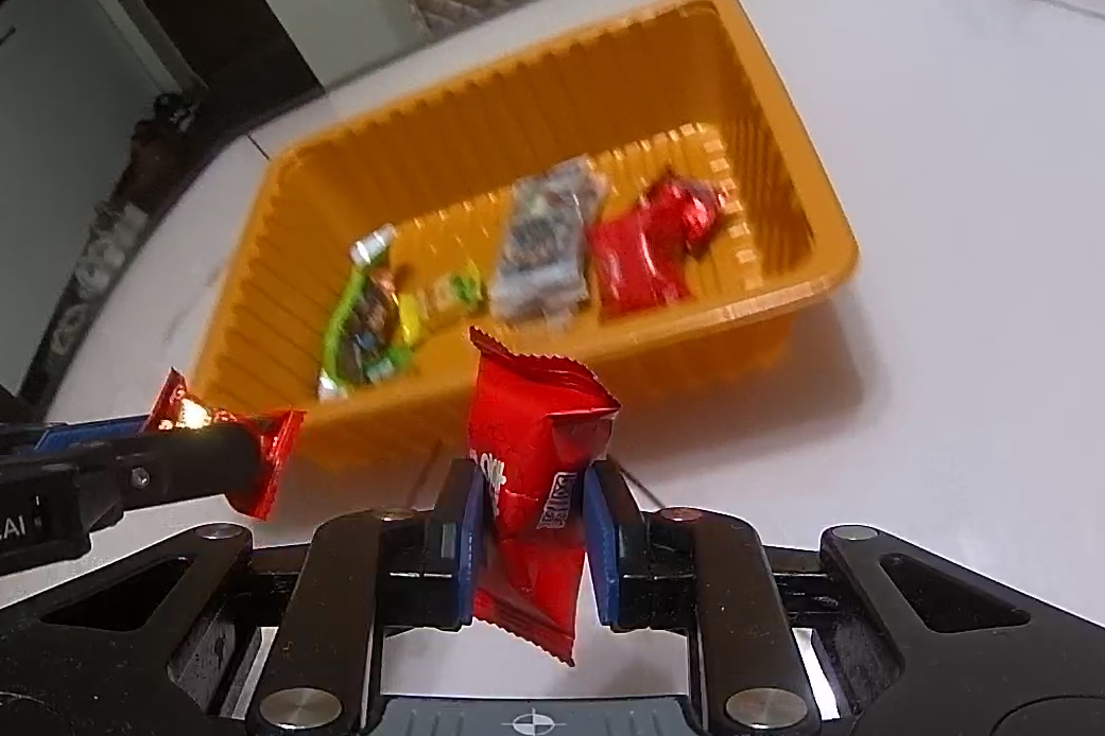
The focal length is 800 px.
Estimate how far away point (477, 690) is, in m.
0.258
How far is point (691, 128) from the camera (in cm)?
41.1
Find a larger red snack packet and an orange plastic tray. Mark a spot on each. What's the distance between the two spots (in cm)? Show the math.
Larger red snack packet: at (542, 415), depth: about 14.3 cm
Orange plastic tray: at (667, 84), depth: about 40.2 cm
Offset across the image: about 14.7 cm
Depth offset = 40.2 - 14.3 = 25.9 cm
Total distance = sqrt(offset across the image^2 + depth offset^2) = sqrt(14.7^2 + 25.9^2) = 29.8 cm
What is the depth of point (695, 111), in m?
0.406
